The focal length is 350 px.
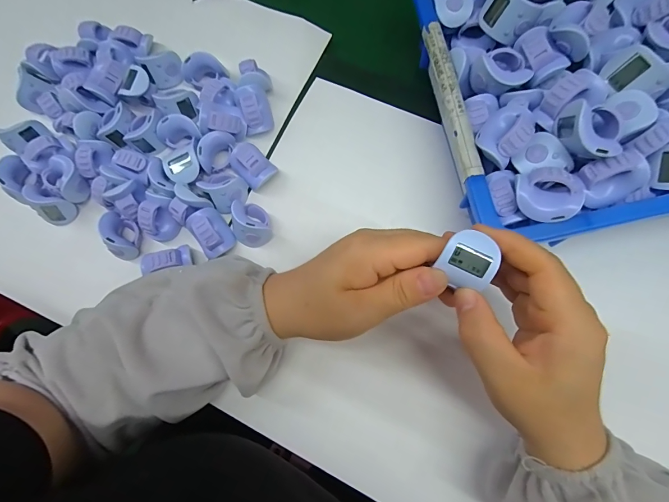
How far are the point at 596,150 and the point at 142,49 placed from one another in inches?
15.99

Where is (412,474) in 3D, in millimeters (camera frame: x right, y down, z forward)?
(58, 165, 260)

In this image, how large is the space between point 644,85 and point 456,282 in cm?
18.6

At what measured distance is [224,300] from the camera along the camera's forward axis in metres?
0.222

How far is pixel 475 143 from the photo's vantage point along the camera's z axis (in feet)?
0.832

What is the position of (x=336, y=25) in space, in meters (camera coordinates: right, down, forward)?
(0.010, -1.160, 1.806)

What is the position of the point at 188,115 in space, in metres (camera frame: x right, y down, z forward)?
(-0.139, -0.129, 0.335)

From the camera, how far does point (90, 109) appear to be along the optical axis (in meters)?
0.321

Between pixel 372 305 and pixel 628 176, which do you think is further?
pixel 628 176

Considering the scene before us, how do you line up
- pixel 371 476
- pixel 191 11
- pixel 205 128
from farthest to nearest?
1. pixel 191 11
2. pixel 205 128
3. pixel 371 476

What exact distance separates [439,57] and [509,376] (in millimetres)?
237

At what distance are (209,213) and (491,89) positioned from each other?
248 mm

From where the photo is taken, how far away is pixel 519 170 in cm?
24.7

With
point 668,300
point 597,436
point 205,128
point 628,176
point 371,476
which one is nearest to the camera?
point 597,436

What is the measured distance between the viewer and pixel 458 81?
27.5cm

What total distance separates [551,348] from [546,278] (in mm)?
36

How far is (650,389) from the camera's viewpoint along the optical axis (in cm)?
38.5

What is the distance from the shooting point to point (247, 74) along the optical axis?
1.047ft

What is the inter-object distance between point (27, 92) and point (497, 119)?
427 mm

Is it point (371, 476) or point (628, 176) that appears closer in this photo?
point (628, 176)

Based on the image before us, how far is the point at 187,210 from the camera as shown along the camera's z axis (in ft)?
0.974

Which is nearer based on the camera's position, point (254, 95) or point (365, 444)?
point (365, 444)

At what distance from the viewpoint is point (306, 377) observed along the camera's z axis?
0.281 m
